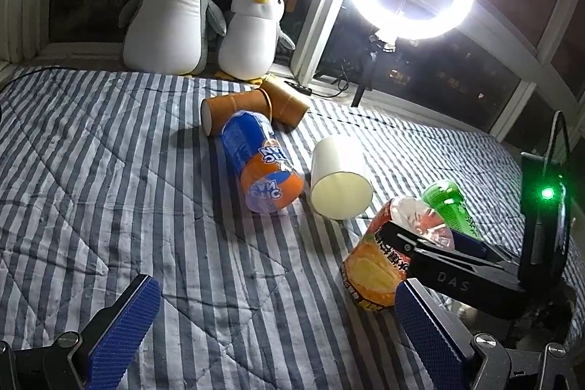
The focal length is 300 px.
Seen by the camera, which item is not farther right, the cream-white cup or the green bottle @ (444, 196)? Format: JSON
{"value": "the cream-white cup"}

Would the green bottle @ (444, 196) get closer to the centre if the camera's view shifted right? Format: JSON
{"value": "yes"}

